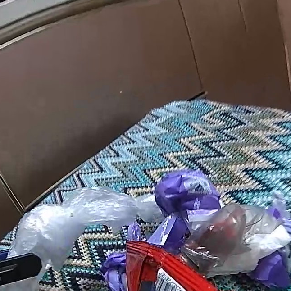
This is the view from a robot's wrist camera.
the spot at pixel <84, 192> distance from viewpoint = 24.9 centimeters
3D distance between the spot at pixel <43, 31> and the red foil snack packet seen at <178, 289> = 52.1 centimeters
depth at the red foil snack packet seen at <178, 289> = 9.7 centimeters
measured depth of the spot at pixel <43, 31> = 48.0 centimeters
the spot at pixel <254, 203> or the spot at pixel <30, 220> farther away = The spot at pixel <254, 203>
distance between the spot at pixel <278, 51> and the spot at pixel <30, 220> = 115.4 centimeters
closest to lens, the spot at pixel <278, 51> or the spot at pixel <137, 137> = The spot at pixel <137, 137>
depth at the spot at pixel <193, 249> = 19.6 centimeters
